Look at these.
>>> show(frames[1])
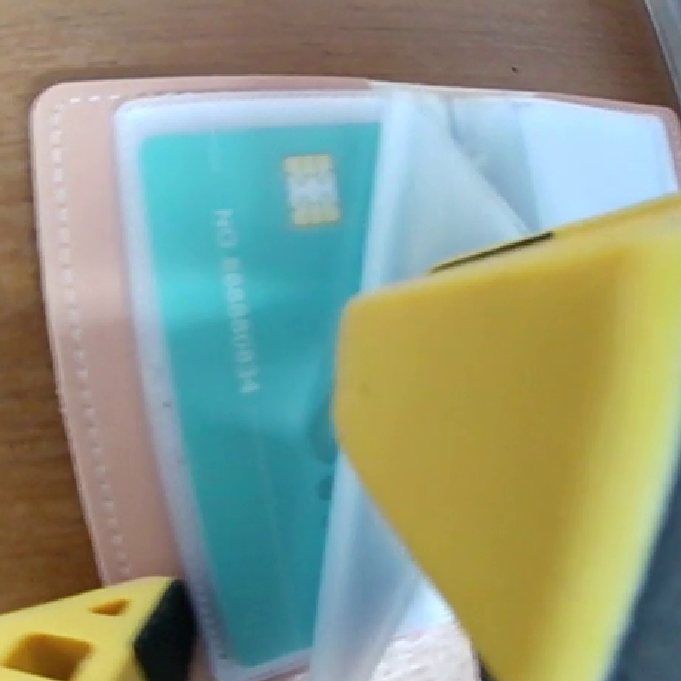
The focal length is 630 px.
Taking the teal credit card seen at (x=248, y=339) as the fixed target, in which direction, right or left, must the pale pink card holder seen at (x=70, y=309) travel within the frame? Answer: right
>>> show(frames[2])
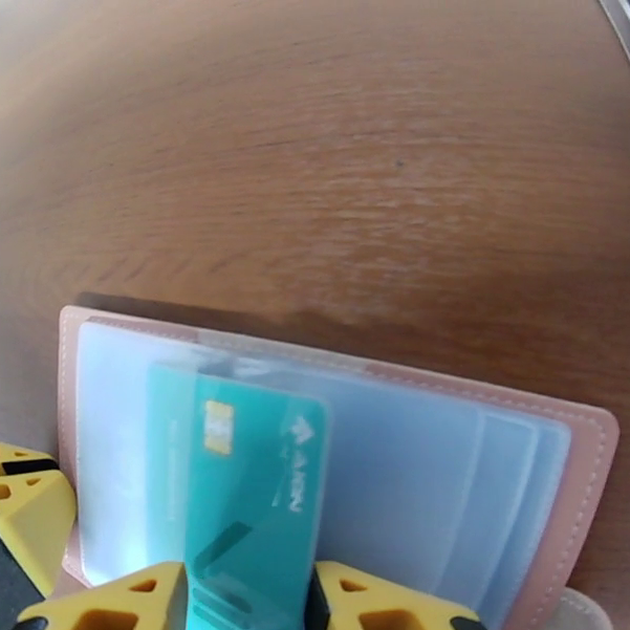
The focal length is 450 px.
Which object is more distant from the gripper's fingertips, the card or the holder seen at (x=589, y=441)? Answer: the holder
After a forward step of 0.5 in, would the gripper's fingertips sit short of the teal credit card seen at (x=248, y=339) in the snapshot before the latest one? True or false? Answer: true
